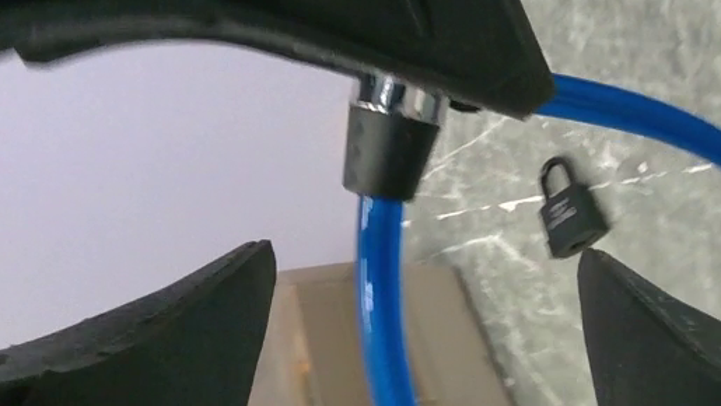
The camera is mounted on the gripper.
Question: gripper has to go right for the small black padlock at [574, 226]?
[a] Yes
[b] No
Answer: a

Question: how far in front of the tool tip is the small black padlock at [574, 226], along the approach
[a] 22 centimetres
[b] 36 centimetres
Answer: a

